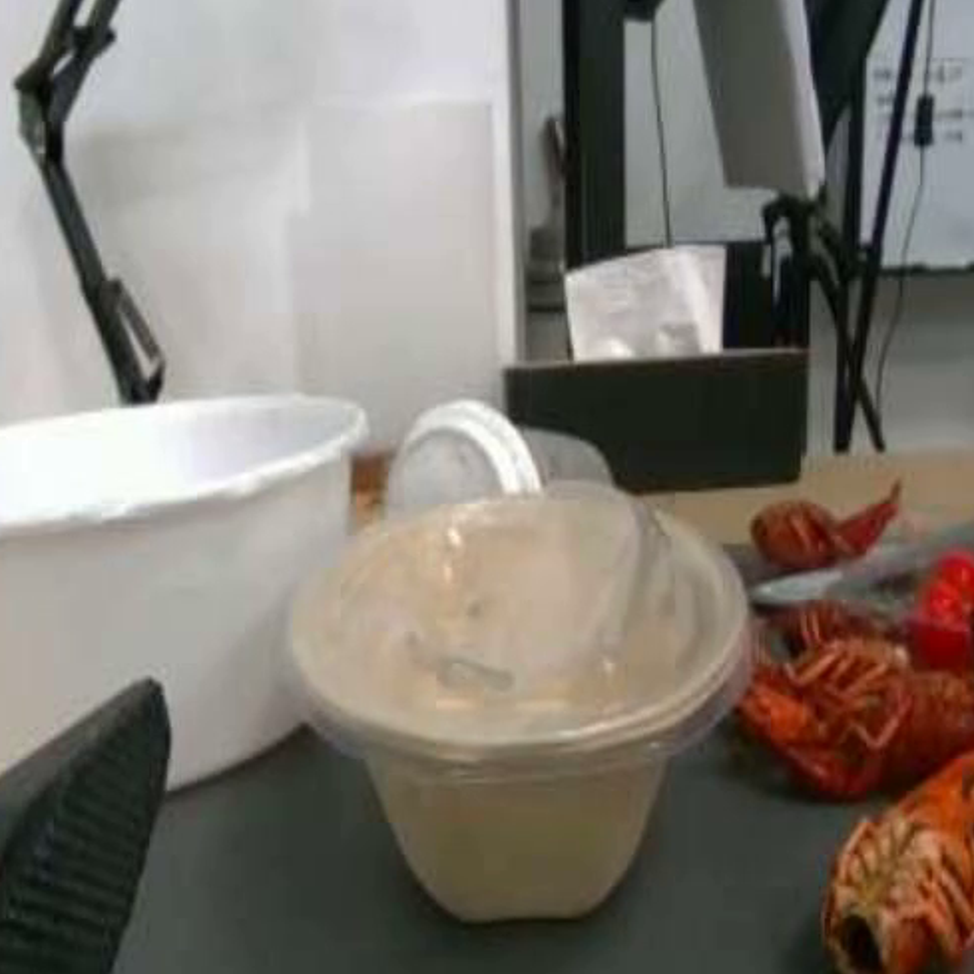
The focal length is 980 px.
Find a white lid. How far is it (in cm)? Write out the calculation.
Location: (461, 451)
Opposite edges: (391, 465), (524, 441)
Size in the image = √((524 - 391)² + (465 - 441)²) = 135 px
Actual size ≈ 6.6 cm
Distance = focal length · actual size / size in the image = 980 · 6.6 / 135 = 47.9 cm
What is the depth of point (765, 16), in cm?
123.3
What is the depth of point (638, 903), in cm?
29.4
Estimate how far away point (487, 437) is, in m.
0.460
